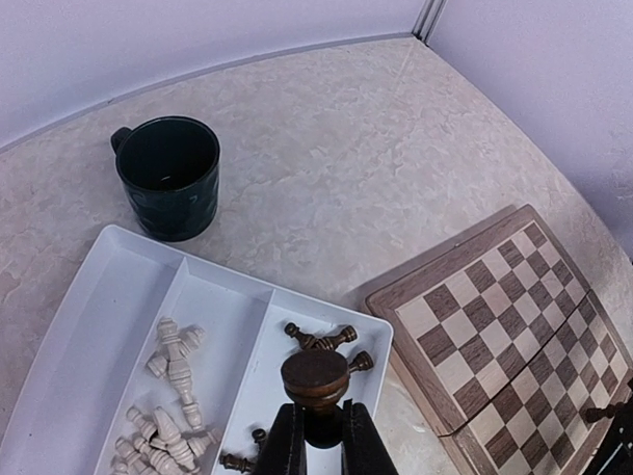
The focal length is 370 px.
1. State how much farther from the camera point (357, 62) is than point (454, 177). Roughly is fine.
Point (357, 62) sits deeper in the scene than point (454, 177), by 4 in.
2. Tell me: point (173, 30) or point (69, 31), which is nearer the camera?
Between point (173, 30) and point (69, 31), the one closer to the camera is point (69, 31).
3. What is the Euclidean distance between point (509, 431) and point (454, 177)? Roughly is fine.
Straight-line distance, point (509, 431) to point (454, 177): 13 in.
4. Can you tell how far point (353, 270) is from the camera? Roughly is fine.
The distance from the camera to point (353, 270) is 14 in.
5. Next: point (63, 79) or point (509, 431), which is closer to the camera?
Between point (63, 79) and point (509, 431), the lens is nearest to point (509, 431).
